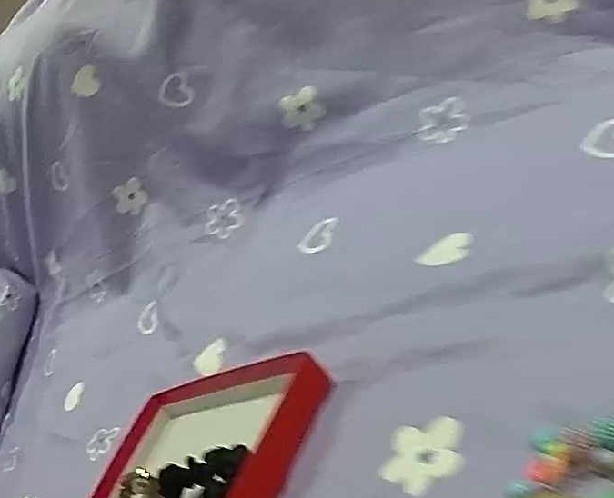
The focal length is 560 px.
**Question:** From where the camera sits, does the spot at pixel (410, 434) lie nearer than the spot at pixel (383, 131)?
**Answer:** Yes

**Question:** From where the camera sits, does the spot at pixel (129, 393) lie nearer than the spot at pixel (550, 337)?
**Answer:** No

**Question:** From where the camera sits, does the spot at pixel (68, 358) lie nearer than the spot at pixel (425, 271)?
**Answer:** No

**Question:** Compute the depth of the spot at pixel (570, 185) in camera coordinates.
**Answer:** Approximately 33.6 cm

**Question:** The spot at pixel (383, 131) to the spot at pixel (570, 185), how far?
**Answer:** Approximately 19.7 cm

